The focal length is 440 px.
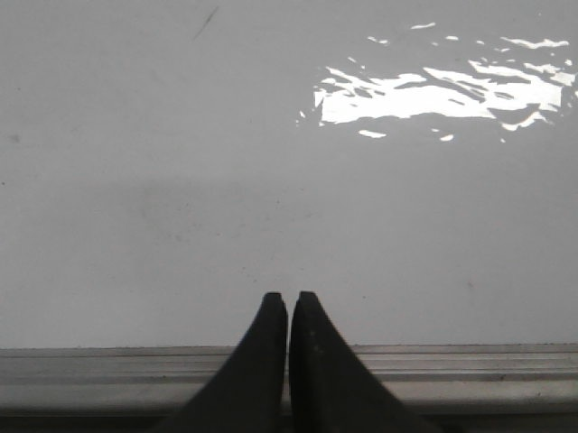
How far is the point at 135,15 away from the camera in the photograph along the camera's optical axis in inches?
7.29

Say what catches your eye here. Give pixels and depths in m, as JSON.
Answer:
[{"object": "grey metal ledge", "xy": [470, 369], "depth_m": 0.152}]

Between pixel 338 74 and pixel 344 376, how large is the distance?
0.13m

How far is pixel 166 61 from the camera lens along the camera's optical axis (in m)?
0.18

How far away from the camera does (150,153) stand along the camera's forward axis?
17.4 centimetres

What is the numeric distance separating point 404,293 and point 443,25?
106 millimetres

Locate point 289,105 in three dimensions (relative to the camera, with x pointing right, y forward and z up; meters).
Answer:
(0.000, 0.174, 0.036)

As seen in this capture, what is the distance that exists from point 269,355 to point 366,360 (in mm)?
84

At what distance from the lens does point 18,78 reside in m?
0.18

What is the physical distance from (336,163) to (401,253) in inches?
1.61

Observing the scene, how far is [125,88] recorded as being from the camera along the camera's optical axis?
18.0 cm

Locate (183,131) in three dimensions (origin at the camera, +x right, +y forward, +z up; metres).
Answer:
(-0.042, 0.175, 0.026)

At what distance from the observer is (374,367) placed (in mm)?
154

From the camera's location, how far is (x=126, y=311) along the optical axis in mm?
163

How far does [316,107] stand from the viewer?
0.570 ft

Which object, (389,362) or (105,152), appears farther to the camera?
(105,152)
